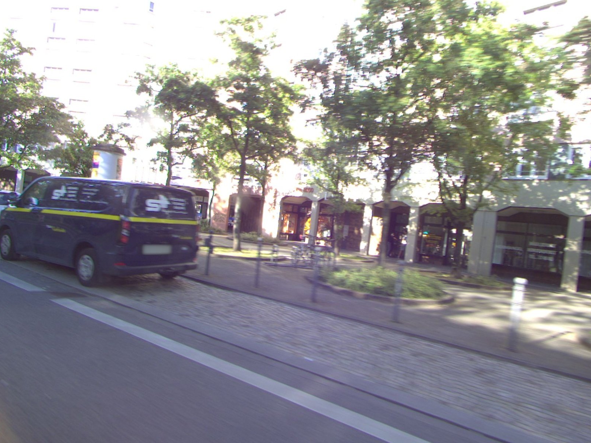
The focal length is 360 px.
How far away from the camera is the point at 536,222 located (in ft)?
60.5

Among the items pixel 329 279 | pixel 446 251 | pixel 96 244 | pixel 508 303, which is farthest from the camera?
pixel 446 251

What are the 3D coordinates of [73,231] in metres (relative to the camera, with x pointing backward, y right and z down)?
(-6.90, -4.09, 0.17)

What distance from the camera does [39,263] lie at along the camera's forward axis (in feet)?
28.0

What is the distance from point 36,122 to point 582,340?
25384 mm

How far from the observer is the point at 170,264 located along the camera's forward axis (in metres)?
7.11

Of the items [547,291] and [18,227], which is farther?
[547,291]

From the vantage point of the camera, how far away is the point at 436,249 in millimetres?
23788

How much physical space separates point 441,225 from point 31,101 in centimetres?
2540

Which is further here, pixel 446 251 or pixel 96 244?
pixel 446 251

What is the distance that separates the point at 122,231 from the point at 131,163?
100 ft

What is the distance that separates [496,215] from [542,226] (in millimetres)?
5720

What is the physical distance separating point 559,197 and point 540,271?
4.19m

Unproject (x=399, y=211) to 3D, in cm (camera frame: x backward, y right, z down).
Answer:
(-2408, 695, -64)

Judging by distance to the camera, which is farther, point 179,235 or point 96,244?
point 179,235

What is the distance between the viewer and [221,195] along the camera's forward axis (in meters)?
31.7

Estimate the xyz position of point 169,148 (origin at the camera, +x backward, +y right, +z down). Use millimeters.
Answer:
(-18389, -6209, -3482)

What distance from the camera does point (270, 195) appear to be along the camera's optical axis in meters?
29.3

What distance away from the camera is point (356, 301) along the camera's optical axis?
7872 mm

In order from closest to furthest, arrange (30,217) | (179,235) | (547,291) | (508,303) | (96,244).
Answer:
(96,244), (179,235), (30,217), (508,303), (547,291)

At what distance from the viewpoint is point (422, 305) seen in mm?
8087

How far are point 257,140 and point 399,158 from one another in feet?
17.3

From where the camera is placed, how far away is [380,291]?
8404 mm
